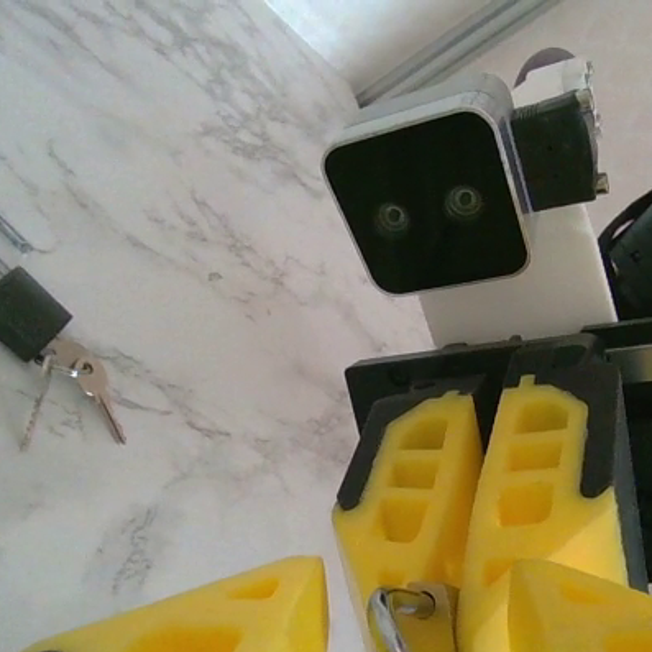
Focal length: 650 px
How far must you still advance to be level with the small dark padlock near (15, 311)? around 15.3 centimeters
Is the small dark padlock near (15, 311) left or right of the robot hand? left
